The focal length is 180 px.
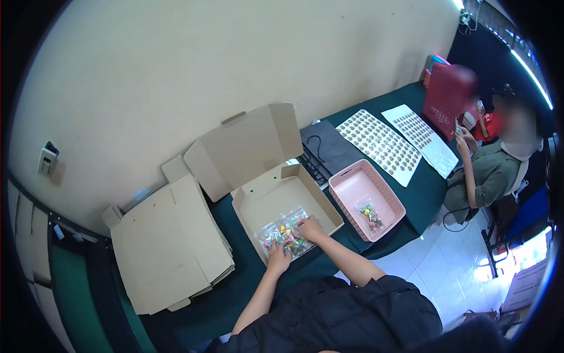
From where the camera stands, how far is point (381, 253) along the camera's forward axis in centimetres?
81.6

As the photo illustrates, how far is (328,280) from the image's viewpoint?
0.510m

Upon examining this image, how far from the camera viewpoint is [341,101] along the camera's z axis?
0.959 m

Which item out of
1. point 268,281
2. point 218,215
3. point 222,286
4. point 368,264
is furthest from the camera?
point 218,215

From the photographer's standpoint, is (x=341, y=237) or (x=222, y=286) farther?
(x=341, y=237)

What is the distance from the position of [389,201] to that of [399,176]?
0.153 m

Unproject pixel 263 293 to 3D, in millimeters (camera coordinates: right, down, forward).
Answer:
(-61, 327, 438)

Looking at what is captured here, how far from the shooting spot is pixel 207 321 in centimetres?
47.0

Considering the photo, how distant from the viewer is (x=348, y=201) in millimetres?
747

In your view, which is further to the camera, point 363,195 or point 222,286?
point 363,195

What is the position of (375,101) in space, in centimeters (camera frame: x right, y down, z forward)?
(62.5, -54.1, 105.2)

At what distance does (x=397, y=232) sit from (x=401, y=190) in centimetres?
20.0

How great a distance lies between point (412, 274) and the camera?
1.141m

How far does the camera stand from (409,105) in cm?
108.5

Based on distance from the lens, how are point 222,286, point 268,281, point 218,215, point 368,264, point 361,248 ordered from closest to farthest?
point 368,264
point 268,281
point 222,286
point 361,248
point 218,215

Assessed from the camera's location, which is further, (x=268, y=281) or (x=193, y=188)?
(x=193, y=188)

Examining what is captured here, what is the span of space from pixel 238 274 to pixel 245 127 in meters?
0.587

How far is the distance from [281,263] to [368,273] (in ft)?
0.874

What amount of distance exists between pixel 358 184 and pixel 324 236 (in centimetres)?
36.9

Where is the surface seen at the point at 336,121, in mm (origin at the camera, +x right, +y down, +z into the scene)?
(291, -324, 951)

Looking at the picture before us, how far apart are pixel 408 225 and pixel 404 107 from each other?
91.8cm

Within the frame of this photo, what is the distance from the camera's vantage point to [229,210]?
2.484 ft

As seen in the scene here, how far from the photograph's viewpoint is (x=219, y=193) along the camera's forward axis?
74.2 cm
